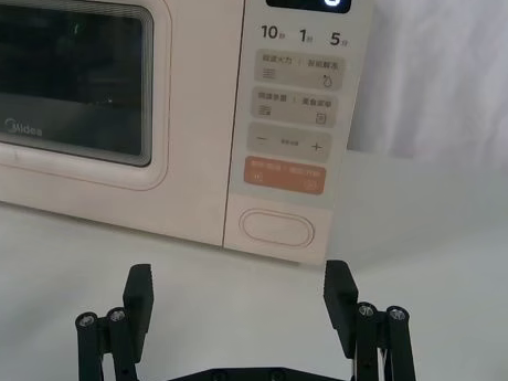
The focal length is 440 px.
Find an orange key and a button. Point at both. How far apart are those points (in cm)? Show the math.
Orange key: pixel (284, 176), depth ≈ 31.9 cm
Button: pixel (276, 225), depth ≈ 33.6 cm
Gap across the image ≈ 4.0 cm
Depth gap = 33.6 - 31.9 = 1.7 cm
Distance = sqrt(gap across the image^2 + depth gap^2) = sqrt(4.0^2 + 1.7^2) = 4.3 cm
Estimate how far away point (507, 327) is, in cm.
31.4
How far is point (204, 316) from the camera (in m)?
0.304
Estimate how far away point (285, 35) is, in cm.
28.3
